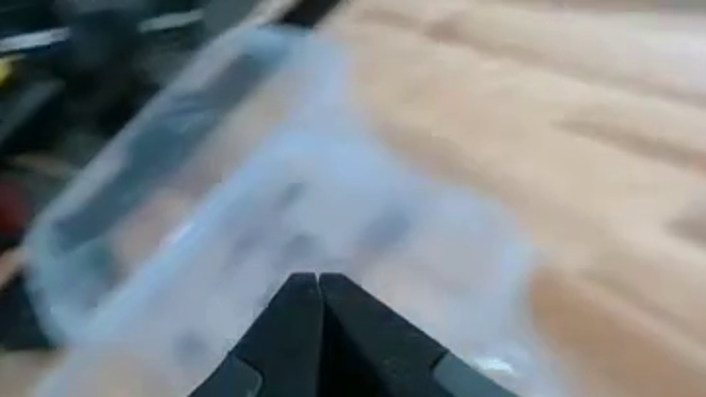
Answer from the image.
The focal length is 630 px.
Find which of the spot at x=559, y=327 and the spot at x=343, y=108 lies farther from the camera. spot at x=343, y=108
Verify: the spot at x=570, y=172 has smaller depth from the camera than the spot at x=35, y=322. Yes.
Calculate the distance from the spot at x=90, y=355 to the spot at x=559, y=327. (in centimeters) 43.6
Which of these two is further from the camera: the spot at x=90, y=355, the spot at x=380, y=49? spot at x=380, y=49
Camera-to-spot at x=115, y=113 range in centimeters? 65.7
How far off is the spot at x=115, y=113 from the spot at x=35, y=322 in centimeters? 23.8
